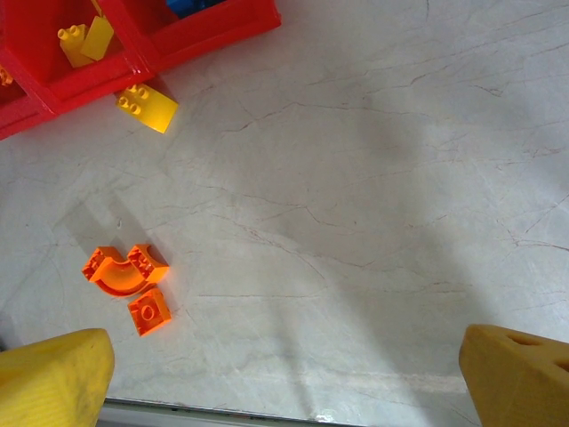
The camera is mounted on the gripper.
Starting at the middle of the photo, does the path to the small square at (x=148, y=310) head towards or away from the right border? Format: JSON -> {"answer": "away from"}
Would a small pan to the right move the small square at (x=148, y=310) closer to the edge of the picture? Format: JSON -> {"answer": "yes"}
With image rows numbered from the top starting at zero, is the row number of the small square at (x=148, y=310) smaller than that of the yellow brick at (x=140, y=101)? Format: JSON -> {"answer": "no"}
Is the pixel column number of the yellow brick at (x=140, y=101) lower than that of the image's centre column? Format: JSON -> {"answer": "yes"}
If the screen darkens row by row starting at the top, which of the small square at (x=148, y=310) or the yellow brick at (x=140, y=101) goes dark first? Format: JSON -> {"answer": "the yellow brick"}
